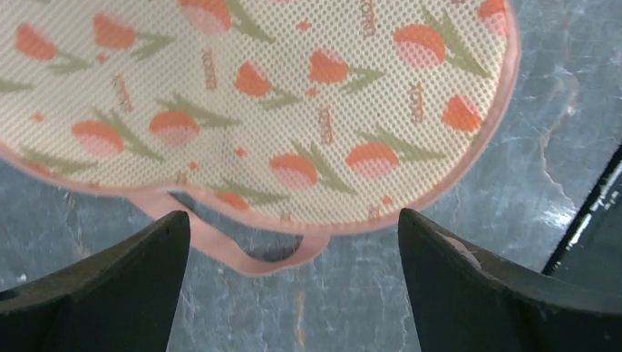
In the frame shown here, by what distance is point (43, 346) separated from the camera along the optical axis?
62 millimetres

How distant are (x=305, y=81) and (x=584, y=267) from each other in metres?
0.252

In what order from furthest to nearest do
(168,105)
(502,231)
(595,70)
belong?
(502,231) > (595,70) > (168,105)

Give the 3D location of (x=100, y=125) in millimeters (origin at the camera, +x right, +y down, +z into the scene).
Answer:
(-126, -30, 228)

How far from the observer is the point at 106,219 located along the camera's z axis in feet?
0.927

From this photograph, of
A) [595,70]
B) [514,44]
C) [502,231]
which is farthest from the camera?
[502,231]

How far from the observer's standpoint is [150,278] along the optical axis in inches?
4.19

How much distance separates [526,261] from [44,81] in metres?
0.344

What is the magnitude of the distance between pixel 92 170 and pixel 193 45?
0.323ft

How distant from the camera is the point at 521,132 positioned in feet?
0.869

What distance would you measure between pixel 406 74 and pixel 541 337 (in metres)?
0.176

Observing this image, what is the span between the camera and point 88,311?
75 millimetres

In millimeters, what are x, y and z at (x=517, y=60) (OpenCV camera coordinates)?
(108, -60, 206)

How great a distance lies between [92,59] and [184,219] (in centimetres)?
13.2

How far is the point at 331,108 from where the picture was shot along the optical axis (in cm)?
22.8

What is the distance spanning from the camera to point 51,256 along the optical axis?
11.53 inches

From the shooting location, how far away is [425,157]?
22.9 cm

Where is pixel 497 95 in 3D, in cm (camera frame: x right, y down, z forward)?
(9.9, -4.3, 21.1)

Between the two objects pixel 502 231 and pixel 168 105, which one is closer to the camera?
pixel 168 105

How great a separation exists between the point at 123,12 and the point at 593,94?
29.0 cm

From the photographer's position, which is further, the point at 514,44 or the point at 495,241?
the point at 495,241

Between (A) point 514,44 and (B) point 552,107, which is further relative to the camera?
(B) point 552,107

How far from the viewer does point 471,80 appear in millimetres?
212
